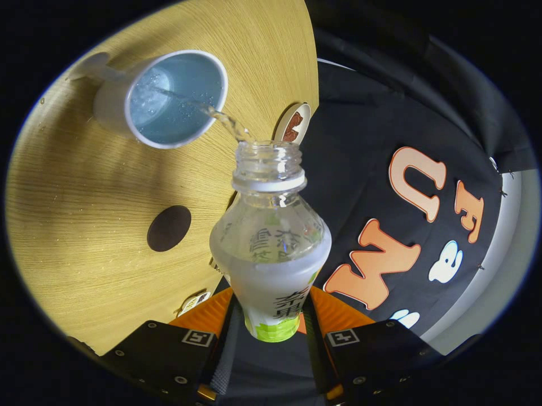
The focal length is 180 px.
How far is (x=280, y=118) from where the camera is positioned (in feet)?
1.545

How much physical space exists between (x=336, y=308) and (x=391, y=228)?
2.008 feet

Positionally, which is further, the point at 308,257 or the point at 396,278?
the point at 396,278

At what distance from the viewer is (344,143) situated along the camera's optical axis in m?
0.647

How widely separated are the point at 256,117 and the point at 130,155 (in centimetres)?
29.0

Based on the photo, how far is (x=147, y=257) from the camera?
0.984ft

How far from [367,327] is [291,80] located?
1.830 feet

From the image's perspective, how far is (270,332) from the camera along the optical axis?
12.1 cm

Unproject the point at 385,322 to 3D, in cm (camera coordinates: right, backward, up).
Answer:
(6.2, -6.4, -7.3)

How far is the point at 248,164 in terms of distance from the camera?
7.5 cm

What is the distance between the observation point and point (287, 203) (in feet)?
0.267

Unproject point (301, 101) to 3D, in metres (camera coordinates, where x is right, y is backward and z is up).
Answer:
(0.098, -0.516, 0.382)

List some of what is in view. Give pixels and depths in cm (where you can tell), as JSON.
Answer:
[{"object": "clear plastic bottle", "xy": [271, 237]}, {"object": "round dark coaster", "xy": [168, 228], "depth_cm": 32.8}, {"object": "white cup", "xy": [170, 103]}, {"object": "wooden table", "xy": [92, 185]}]

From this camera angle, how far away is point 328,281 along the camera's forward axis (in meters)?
0.591

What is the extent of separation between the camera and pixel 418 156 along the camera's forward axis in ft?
1.857

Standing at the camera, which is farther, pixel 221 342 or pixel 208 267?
pixel 208 267

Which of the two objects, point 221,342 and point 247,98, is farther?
point 247,98

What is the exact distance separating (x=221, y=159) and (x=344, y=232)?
0.481 meters
